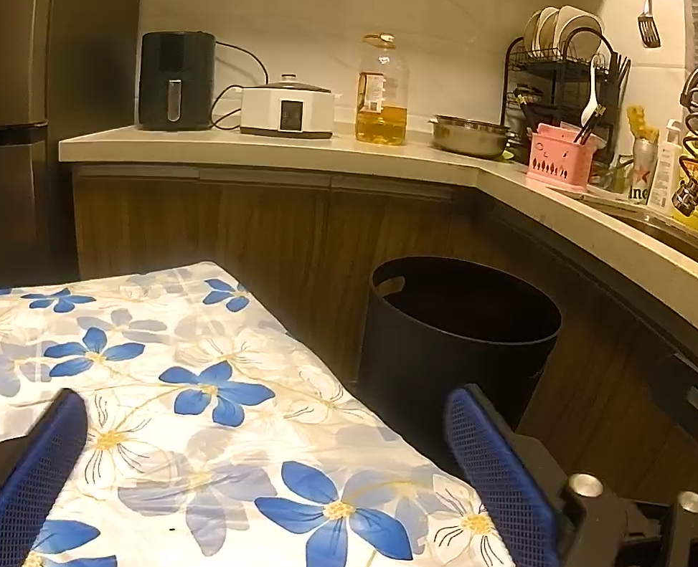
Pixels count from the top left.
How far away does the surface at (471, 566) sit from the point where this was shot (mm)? 245 millimetres
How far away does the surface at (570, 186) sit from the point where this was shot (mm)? 897 millimetres
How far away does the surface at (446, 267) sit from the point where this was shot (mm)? 574 millimetres
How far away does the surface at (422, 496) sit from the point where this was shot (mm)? 301 millimetres
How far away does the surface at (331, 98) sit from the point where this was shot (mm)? 1164 millimetres
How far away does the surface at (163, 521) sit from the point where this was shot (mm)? 234 millimetres
